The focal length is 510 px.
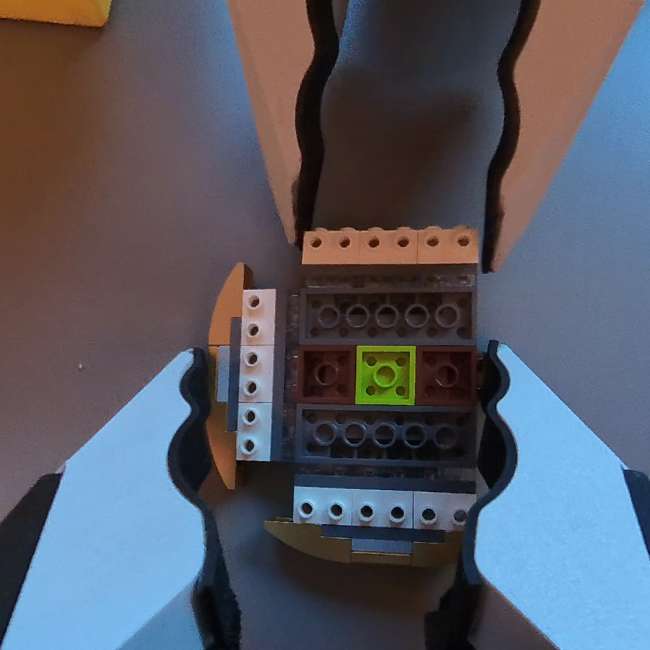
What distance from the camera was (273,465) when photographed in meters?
0.146

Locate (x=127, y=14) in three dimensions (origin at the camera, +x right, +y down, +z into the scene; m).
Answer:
(-0.064, -0.098, 0.187)

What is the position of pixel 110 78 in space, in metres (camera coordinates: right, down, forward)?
(-0.068, -0.076, 0.182)

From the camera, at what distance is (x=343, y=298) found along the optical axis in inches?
5.77

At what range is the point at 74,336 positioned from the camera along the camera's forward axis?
0.160 metres

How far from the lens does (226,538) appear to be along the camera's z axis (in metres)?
0.141

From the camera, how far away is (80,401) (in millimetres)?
155

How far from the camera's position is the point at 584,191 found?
0.529 ft

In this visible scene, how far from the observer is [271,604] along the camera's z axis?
0.136 metres

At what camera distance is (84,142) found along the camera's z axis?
0.177m

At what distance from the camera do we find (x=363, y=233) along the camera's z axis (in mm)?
146

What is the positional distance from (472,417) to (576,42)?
3.34 inches

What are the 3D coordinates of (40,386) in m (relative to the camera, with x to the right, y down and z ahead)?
(-0.085, 0.020, 0.157)
